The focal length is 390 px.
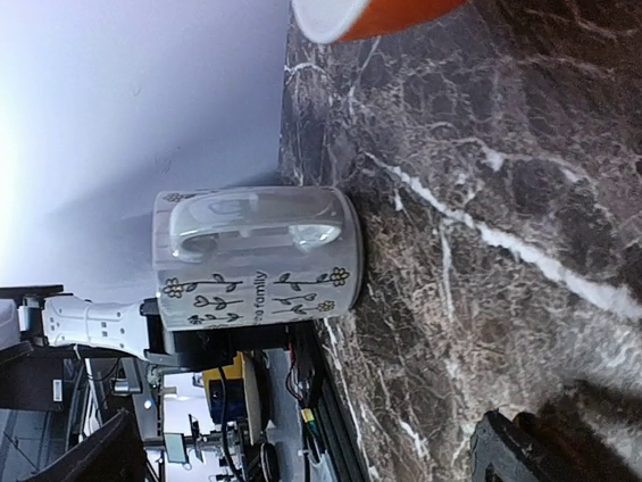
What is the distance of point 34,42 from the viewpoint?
0.36 metres

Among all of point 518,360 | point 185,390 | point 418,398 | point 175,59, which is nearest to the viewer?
point 518,360

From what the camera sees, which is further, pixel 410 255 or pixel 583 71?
pixel 410 255

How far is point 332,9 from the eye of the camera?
0.09 metres

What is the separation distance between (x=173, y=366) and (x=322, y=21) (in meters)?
0.34

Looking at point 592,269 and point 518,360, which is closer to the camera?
point 592,269

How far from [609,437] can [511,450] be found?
3.0 centimetres

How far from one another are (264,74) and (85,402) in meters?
5.38

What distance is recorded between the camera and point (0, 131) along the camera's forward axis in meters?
0.40

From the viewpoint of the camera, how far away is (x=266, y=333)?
0.39 metres

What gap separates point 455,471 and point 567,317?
3.56 inches

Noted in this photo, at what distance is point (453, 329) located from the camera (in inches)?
5.66

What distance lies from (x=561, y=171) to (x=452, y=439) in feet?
0.37

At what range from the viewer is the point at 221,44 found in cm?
42.8

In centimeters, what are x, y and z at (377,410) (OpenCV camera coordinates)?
(3.5, 10.2, 21.7)

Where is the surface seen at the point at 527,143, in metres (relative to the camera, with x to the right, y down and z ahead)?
(0.061, -0.029, 0.102)

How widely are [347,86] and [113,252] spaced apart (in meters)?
0.49

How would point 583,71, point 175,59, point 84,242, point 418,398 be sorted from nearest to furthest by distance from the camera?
point 583,71 < point 418,398 < point 175,59 < point 84,242

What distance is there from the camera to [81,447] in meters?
0.07

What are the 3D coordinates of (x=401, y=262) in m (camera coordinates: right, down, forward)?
(0.039, 0.010, 0.186)

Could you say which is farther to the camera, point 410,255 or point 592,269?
point 410,255

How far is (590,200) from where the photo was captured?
3.22 inches

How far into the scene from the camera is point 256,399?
0.65 metres
